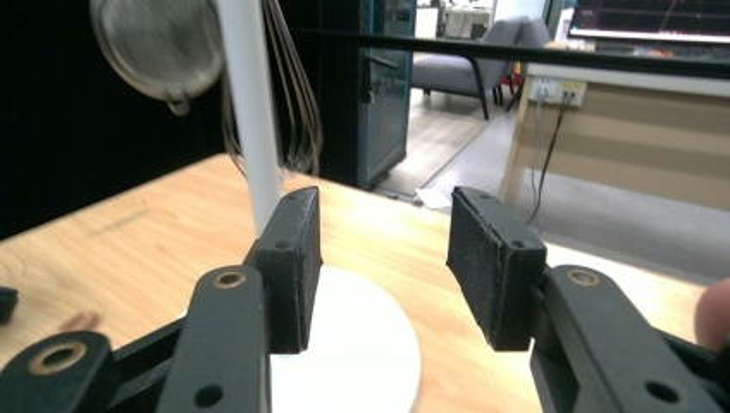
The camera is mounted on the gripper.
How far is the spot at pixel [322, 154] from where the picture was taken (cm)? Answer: 162.3 cm
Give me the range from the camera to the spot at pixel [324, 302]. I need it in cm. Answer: 34.9 cm
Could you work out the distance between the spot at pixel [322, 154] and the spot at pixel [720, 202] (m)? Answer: 1.417 m
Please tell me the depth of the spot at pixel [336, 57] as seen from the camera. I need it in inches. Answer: 55.3 in
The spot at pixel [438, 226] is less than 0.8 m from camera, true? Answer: yes
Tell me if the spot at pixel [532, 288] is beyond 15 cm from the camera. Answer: no
